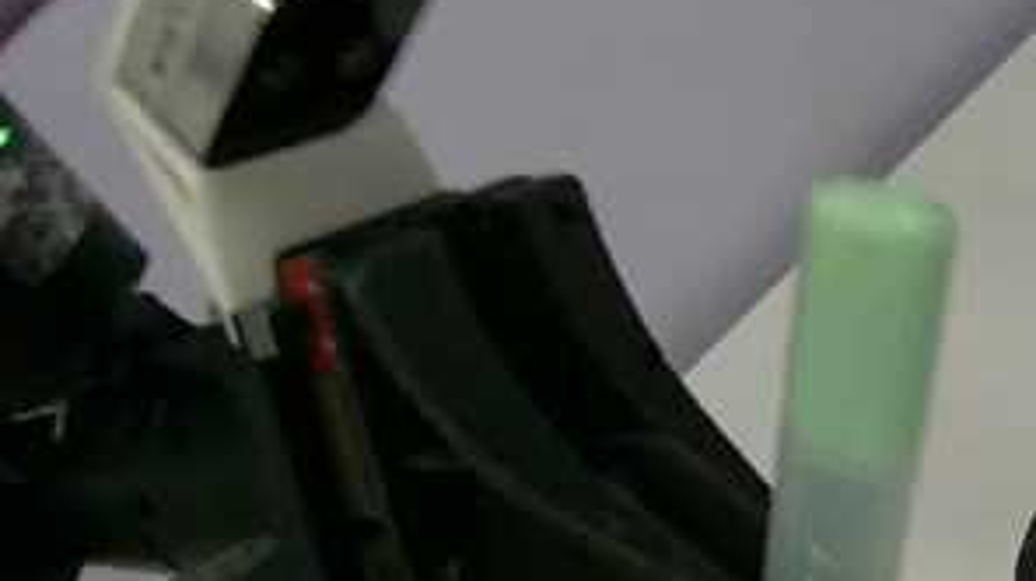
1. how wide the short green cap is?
~21 mm
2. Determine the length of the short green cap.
~44 mm
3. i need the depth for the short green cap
~197 mm
